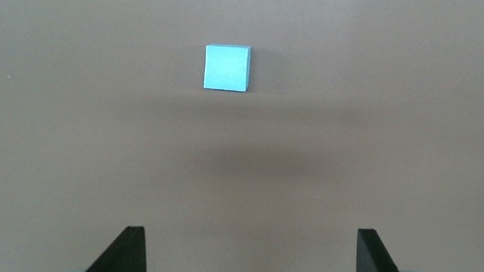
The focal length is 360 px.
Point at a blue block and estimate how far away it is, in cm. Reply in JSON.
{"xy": [227, 67], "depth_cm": 51.3}
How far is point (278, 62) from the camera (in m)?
0.568
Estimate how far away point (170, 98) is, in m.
0.579
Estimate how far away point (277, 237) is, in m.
0.618
